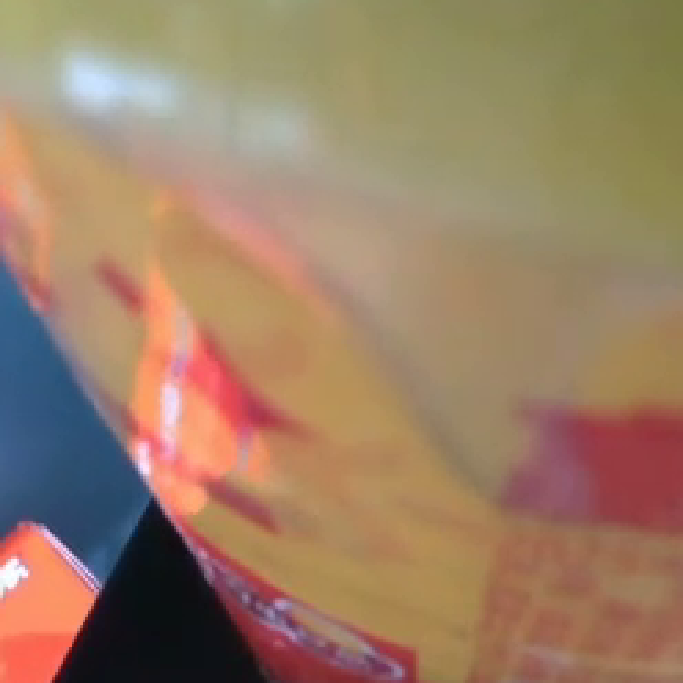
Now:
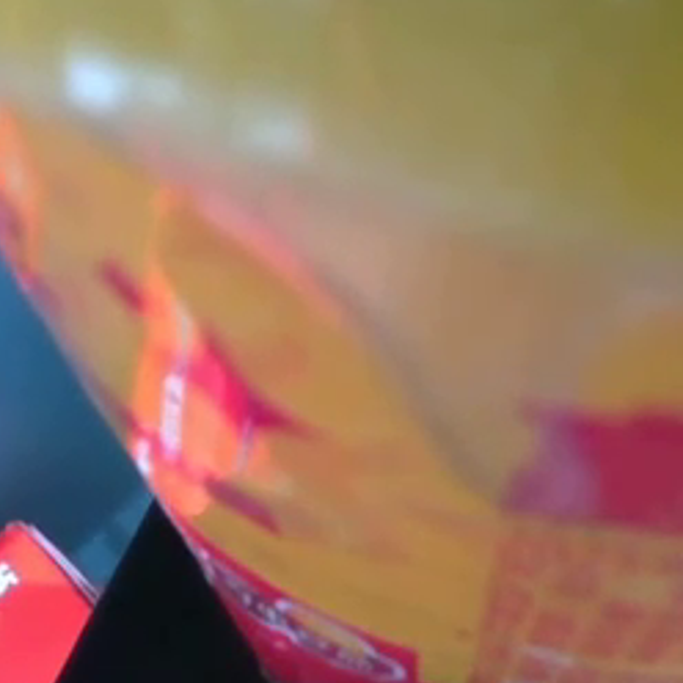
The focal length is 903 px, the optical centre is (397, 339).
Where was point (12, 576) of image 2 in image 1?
[22, 570]
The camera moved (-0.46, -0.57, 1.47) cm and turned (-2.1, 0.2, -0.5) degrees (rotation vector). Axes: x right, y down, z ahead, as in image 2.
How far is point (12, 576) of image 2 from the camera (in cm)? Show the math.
Same point in image 1: (22, 570)
Lens distortion: small
Without the rotation = (22, 570) rotated by (2.1, -0.2, 0.5) degrees = (20, 532)
Parallax in y = 532 - 576 = -44 px
Pixels from centre = 532 - 339 = 193 px
Depth = (focal length * move down - pixels from centre * move ahead) / parallax = (903 * (-0.57) - 193 * 1.47) / (-44) = (-514.71 - 283.71) / (-44) = -798.42 / (-44) = 18.1 cm
